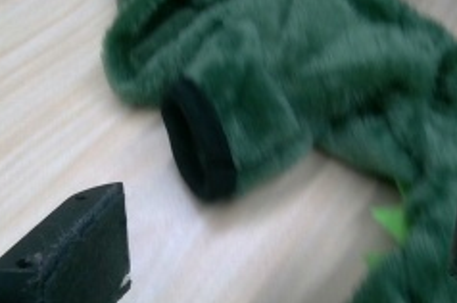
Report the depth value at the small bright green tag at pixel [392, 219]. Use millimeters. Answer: approximately 173 mm
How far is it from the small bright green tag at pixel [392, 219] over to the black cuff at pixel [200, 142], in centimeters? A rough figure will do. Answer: approximately 8 cm
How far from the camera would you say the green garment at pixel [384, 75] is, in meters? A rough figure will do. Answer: approximately 0.17 m
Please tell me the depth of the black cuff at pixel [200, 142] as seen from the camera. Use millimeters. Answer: approximately 157 mm
